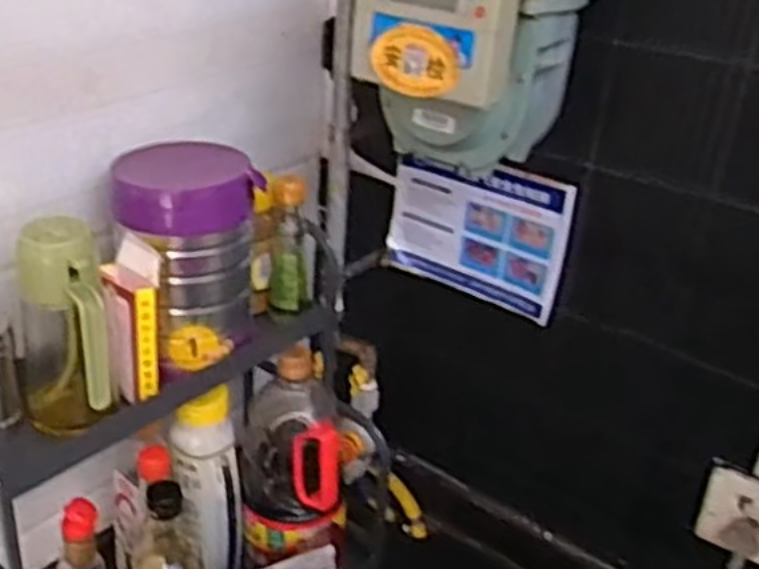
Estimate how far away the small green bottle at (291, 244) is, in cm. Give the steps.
Opposite edges: (289, 175), (289, 313)
Actual size ≈ 13.9 cm
Apparent size = 313 - 175 = 138 px
Focal length ≈ 900 px
Distance = focal length · actual size / apparent size = 900 · 13.9 / 138 = 90.7 cm
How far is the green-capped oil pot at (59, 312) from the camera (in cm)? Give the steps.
Opposite edges: (45, 217), (72, 434)
Actual size ≈ 17.8 cm
Apparent size = √((72 - 45)² + (434 - 217)²) = 219 px
Distance = focal length · actual size / apparent size = 900 · 17.8 / 219 = 73.2 cm
